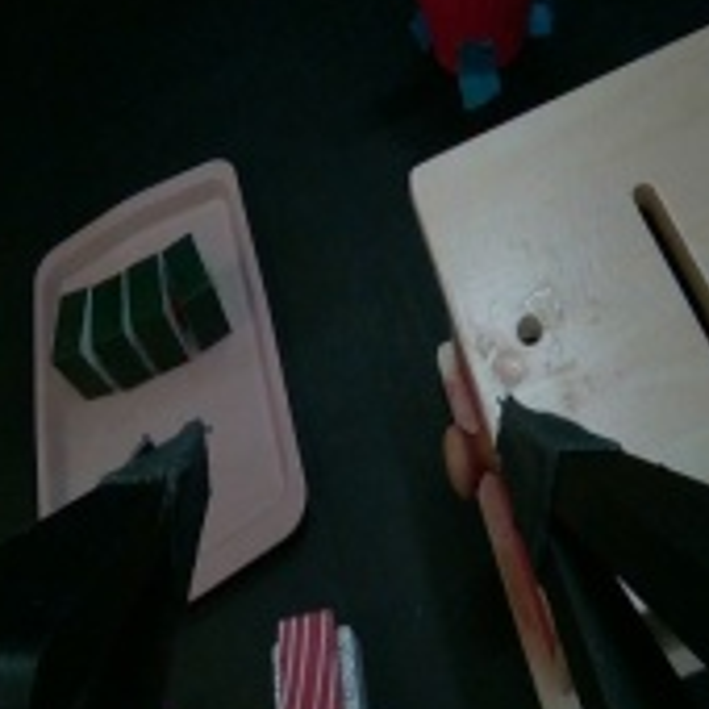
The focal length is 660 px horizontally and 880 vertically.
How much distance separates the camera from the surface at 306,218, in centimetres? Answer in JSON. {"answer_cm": 42.7}
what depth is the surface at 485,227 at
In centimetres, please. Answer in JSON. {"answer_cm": 24.9}
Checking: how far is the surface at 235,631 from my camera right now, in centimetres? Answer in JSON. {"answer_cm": 32.1}
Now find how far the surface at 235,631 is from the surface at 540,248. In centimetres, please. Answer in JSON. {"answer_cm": 20.0}
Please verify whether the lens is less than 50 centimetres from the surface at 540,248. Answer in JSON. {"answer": true}
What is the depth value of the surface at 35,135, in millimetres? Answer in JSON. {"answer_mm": 539}
